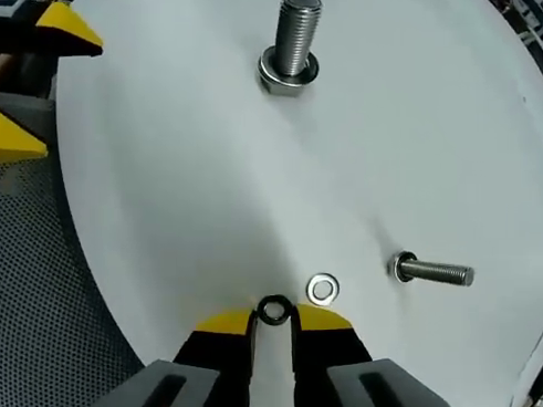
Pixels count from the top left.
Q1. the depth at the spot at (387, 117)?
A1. Approx. 14.6 cm.

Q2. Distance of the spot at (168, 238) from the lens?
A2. Approx. 12.5 cm.

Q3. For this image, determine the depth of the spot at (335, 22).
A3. Approx. 15.6 cm.

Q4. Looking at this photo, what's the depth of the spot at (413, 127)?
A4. Approx. 14.7 cm.

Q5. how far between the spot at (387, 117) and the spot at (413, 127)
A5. Approx. 2.4 cm.

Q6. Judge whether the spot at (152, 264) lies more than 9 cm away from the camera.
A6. Yes.

